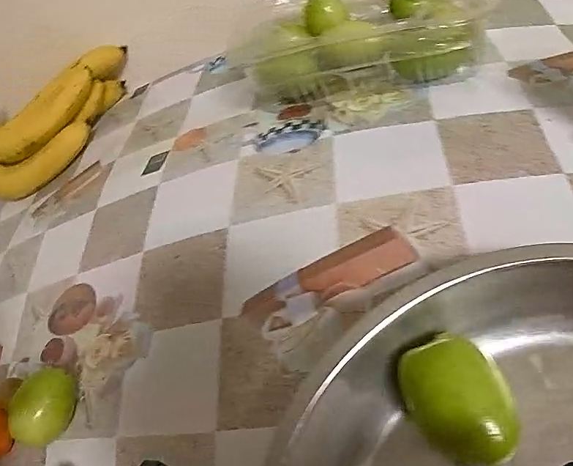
In this picture, how far from the camera is the green mango seen at column 459, row 402?
Answer: 14.0 centimetres
In terms of distance to the camera, which is greater: pixel column 116, row 87 or pixel column 320, row 308?
Answer: pixel column 116, row 87
Is pixel column 501, row 220 less than 50 centimetres out from the lens? Write 1 for yes and 0 for no.
Answer: 1
How far back from pixel column 110, row 274 is pixel column 32, row 106 along the optical axis?
Answer: 13.1 centimetres
